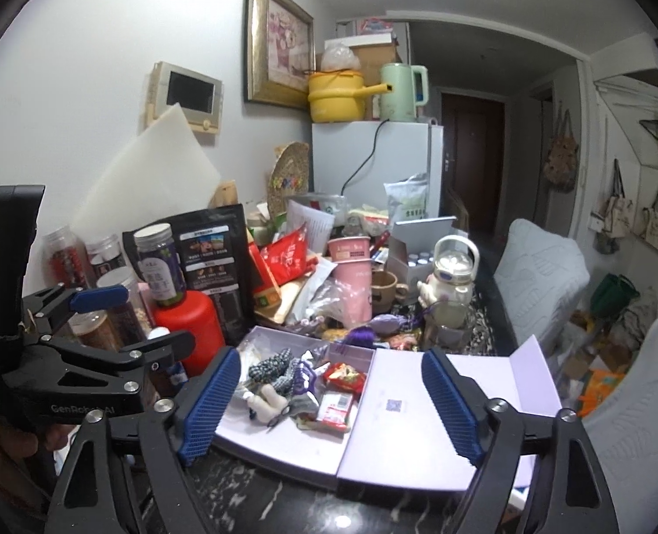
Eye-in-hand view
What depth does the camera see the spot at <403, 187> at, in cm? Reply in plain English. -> From where the picture was taken, the spot at <403, 187> is about 64 cm away.
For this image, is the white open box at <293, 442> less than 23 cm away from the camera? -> no
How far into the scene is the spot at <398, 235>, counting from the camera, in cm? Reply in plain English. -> The spot at <398, 235> appears at a camera distance of 61 cm.
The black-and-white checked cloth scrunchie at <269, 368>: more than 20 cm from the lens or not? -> yes
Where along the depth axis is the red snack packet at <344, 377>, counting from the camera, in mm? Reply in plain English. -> From where the picture was taken, the red snack packet at <344, 377> is about 374 mm away.
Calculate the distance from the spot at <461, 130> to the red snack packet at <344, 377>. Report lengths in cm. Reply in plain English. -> The Euclidean distance from the spot at <461, 130> to the red snack packet at <344, 377> measures 379 cm.
